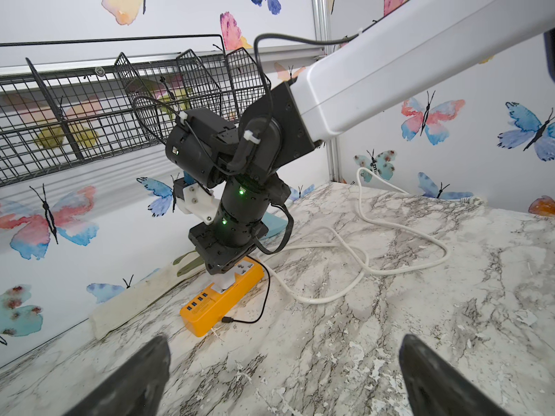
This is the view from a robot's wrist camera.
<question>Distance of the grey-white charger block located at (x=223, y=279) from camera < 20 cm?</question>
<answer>no</answer>
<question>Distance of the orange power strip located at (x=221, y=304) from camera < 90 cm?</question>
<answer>yes</answer>
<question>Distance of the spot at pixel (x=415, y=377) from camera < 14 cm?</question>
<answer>yes</answer>
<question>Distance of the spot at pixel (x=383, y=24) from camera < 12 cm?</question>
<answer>no</answer>
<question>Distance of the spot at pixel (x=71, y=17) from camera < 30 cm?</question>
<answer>no</answer>
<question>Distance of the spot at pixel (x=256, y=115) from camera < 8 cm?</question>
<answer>no</answer>
